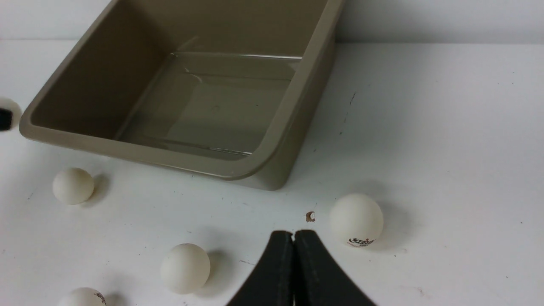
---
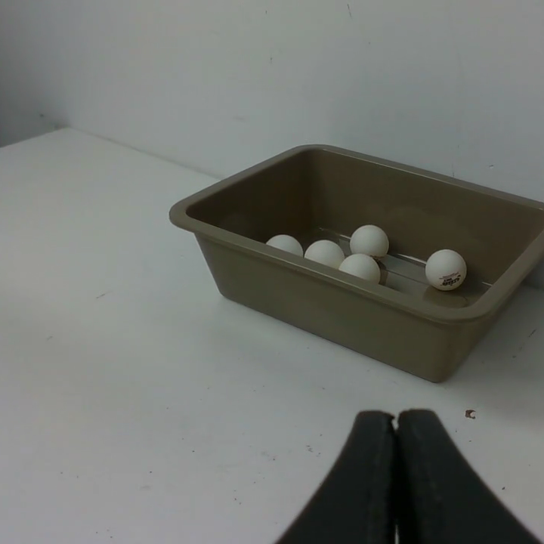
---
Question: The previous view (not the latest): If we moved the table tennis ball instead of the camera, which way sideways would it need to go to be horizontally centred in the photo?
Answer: left

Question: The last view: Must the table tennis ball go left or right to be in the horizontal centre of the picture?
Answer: left

